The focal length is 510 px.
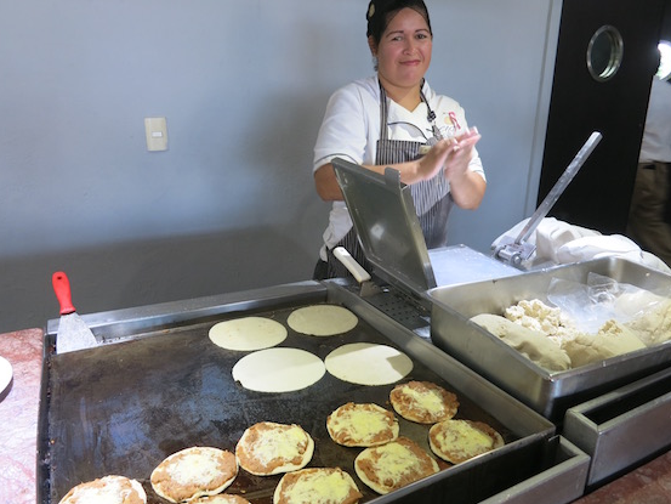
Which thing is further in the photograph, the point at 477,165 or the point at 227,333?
the point at 477,165

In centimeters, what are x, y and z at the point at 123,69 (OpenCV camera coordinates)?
(-89, -76, 212)

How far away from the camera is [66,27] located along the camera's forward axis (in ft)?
6.52

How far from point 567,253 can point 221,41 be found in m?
1.69

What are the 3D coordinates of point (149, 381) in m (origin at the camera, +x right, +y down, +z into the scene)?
(-0.43, 0.30, 1.17)

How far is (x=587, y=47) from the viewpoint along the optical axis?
3.22m

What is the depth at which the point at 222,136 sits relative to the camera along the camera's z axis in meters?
2.39

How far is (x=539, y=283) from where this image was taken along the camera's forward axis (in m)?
1.43

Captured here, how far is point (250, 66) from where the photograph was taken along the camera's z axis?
2.35 meters

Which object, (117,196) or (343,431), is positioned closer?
(343,431)

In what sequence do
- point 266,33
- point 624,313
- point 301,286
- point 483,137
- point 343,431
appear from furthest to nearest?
1. point 483,137
2. point 266,33
3. point 301,286
4. point 624,313
5. point 343,431

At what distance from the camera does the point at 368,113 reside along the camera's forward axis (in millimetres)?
1856

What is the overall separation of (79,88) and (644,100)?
353 cm

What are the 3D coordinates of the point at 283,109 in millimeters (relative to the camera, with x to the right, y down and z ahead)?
(-254, -691, 2472)

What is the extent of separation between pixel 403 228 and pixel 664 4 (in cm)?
316

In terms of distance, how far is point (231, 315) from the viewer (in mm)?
1501

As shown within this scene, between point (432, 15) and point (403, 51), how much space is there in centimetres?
107

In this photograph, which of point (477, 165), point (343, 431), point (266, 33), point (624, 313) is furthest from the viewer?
point (266, 33)

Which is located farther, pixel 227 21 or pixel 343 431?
pixel 227 21

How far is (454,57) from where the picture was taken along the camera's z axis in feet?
9.28

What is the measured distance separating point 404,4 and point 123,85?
1.21 m

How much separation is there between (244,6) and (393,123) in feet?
3.10

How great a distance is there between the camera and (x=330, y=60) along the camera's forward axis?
98.5 inches
